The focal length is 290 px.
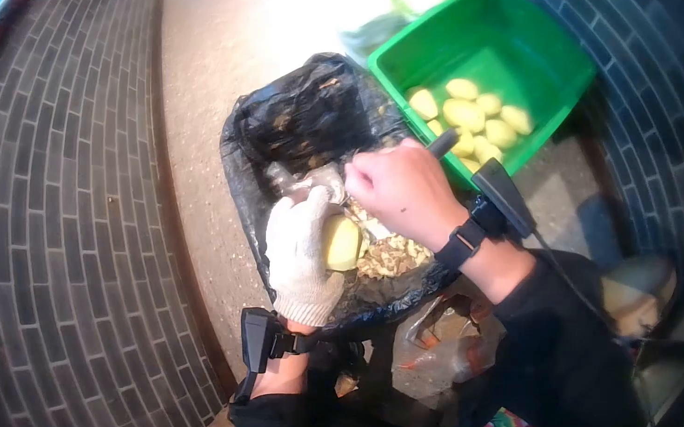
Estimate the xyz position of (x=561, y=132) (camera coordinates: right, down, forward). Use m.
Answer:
(0.685, -0.239, 0.665)

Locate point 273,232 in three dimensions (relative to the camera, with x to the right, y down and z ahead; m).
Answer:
(-0.073, 0.021, 0.303)

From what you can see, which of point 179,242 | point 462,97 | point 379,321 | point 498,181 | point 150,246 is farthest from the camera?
point 179,242

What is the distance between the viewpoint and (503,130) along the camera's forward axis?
2.191 ft

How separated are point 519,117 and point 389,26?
438mm

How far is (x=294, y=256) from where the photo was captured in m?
0.28

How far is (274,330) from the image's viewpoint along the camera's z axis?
0.27 metres

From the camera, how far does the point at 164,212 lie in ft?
3.10

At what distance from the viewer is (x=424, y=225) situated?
0.24 meters

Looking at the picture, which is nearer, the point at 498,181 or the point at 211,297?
the point at 498,181

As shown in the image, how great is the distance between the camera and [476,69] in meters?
0.69

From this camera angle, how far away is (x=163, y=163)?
1006 millimetres

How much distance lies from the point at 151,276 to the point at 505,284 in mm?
944

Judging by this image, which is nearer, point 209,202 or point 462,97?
point 462,97

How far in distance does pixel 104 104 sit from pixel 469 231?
1211 mm

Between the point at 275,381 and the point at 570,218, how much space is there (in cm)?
88.6

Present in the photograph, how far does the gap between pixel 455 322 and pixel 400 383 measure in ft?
0.84

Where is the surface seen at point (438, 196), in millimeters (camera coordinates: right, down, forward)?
(84, -15, 240)

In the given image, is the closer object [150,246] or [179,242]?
[150,246]

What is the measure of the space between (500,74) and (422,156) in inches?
26.00

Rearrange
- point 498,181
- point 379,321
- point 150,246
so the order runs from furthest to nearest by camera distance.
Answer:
point 150,246 → point 379,321 → point 498,181

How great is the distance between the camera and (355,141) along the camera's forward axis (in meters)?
0.76

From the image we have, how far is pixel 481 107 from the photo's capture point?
2.232 ft
